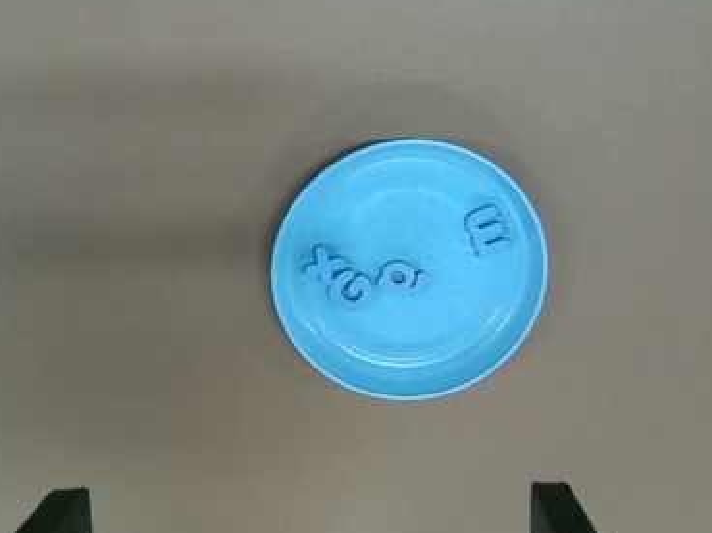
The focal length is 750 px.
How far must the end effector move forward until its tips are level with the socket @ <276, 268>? not in view
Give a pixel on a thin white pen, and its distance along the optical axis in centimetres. can't see any thin white pen
Is there a blue plate in view? (Y/N) Y
